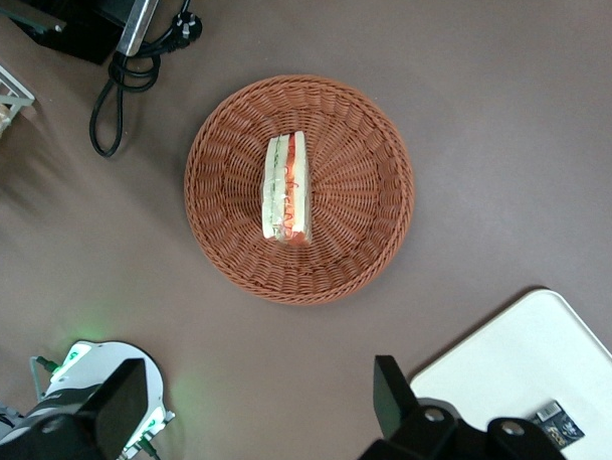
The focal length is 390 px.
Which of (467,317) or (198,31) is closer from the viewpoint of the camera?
(198,31)

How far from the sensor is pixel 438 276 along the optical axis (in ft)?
1.82

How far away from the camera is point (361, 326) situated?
1.913 ft

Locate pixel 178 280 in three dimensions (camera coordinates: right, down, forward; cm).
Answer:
(-19.5, 7.7, 59.6)

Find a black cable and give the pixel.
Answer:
[124,75]

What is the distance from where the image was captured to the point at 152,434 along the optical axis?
63.8 cm

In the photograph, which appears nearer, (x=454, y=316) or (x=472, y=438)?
(x=472, y=438)

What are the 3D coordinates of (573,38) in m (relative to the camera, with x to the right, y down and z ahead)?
(0.330, -0.236, 0.477)

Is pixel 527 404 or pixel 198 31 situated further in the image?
pixel 527 404

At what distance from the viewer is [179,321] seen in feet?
2.00

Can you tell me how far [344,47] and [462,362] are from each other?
479 mm

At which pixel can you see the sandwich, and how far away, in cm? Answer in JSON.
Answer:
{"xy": [285, 187], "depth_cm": 45.9}

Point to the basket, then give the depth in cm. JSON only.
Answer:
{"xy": [363, 239], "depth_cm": 54.2}

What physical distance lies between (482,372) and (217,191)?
1.552 feet

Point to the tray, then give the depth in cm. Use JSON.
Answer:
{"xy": [508, 358], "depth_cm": 57.0}

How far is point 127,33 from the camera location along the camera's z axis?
1.418ft

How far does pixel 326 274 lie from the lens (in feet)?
1.79

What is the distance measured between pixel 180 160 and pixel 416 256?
0.36 m

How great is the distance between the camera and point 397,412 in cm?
11.5

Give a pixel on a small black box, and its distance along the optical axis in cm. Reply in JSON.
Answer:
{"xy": [556, 425], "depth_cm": 55.7}

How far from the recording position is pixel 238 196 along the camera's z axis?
0.55 m

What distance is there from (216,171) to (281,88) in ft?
0.47
